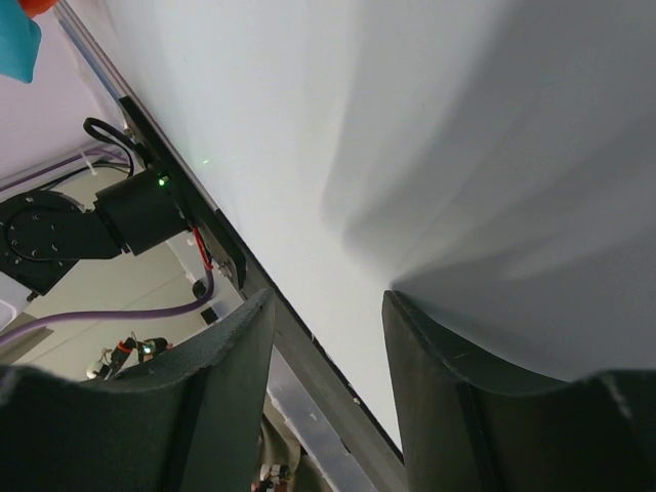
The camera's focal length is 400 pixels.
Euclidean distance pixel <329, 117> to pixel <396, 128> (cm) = 3
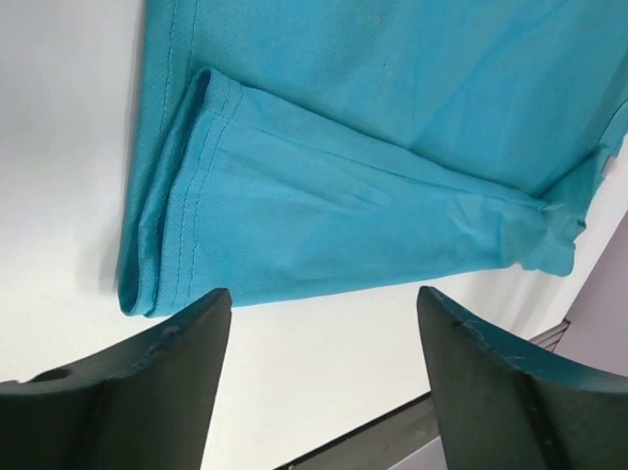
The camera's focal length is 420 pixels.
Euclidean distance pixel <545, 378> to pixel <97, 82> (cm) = 17
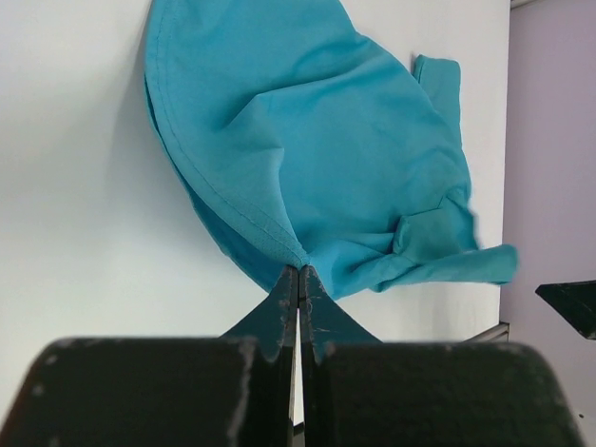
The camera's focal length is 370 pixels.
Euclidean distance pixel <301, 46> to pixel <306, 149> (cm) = 10
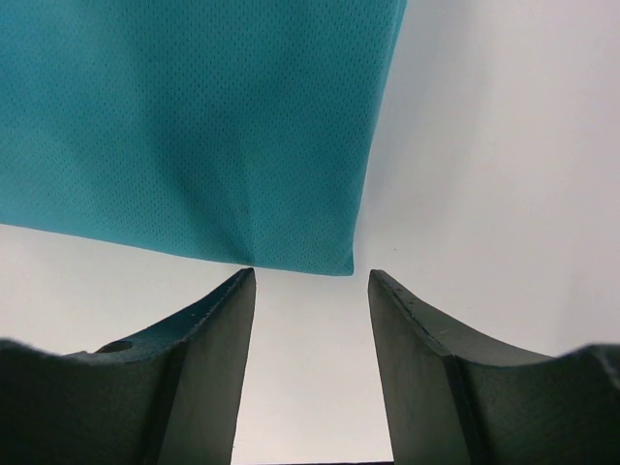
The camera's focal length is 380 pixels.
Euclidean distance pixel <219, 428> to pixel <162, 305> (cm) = 12
